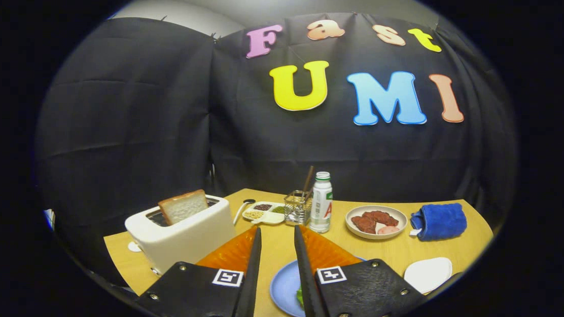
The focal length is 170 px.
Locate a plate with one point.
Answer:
(285,286)

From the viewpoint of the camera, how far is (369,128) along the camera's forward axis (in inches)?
27.36

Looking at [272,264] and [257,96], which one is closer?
[272,264]

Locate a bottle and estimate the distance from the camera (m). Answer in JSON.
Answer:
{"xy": [321, 201], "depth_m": 0.433}

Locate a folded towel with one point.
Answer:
(439, 222)

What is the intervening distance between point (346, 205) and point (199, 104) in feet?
3.689

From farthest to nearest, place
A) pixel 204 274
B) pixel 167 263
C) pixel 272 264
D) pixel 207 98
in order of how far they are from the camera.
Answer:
1. pixel 207 98
2. pixel 272 264
3. pixel 167 263
4. pixel 204 274

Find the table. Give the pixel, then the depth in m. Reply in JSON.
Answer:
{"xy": [280, 249], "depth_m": 0.388}

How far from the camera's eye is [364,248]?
34.0 cm

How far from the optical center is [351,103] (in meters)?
0.724

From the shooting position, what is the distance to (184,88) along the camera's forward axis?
34.33 inches

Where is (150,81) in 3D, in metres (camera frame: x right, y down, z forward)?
(-0.773, -0.541, 0.648)

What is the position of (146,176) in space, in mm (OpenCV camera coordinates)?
(-742, 113, 688)

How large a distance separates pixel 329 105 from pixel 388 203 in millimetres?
596

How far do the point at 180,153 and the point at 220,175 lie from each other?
34.0 cm

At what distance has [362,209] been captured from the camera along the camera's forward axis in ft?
1.743

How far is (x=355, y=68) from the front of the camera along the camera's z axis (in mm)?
690

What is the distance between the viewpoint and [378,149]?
682 mm

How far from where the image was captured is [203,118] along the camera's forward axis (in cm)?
103.2

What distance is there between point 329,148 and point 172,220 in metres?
0.722

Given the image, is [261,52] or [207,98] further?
[207,98]
